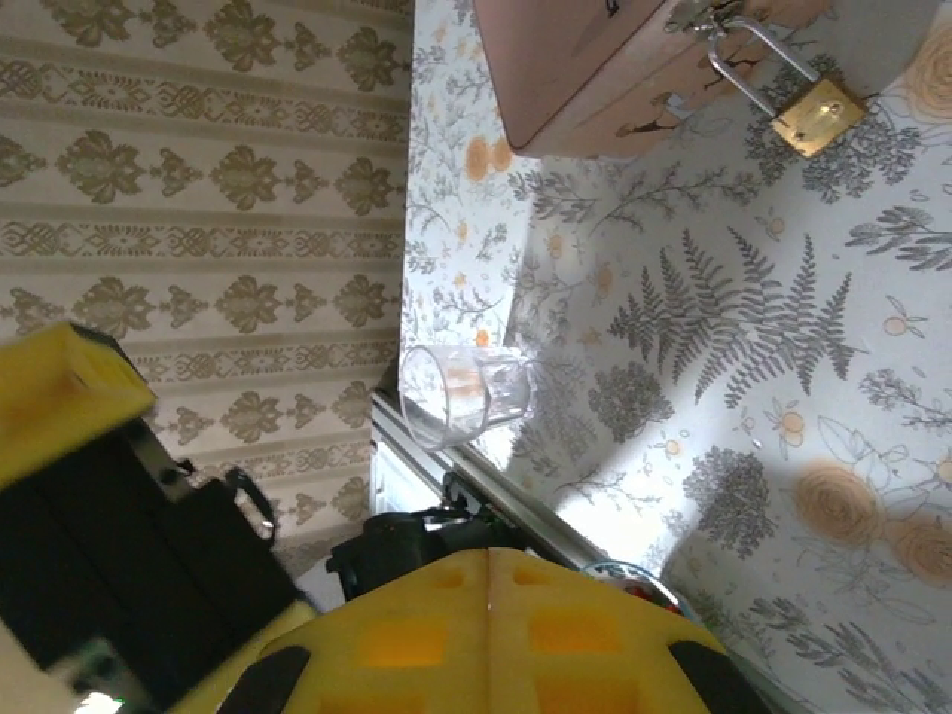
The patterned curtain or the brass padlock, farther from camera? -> the patterned curtain
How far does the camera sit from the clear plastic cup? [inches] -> around 16.7in
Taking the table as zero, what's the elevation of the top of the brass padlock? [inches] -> around 1.0in
